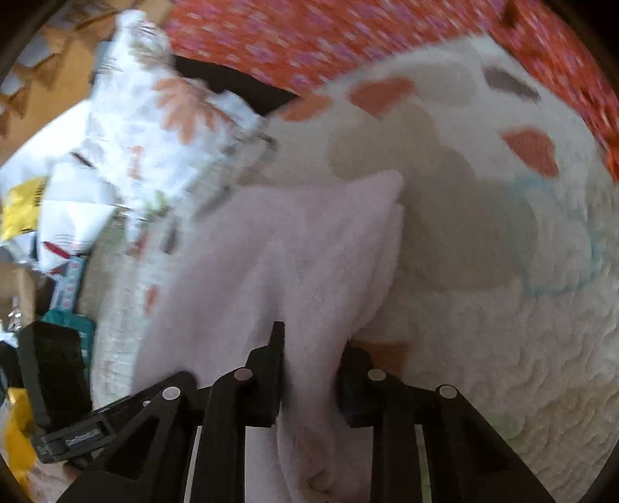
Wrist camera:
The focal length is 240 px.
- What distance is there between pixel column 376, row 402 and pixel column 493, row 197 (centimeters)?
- They're about 15.8 cm apart.
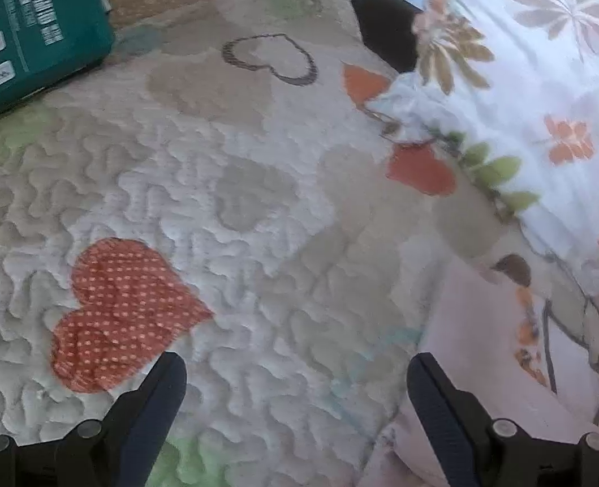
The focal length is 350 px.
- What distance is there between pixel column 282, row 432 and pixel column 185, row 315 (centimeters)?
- They're about 8.4 cm apart.
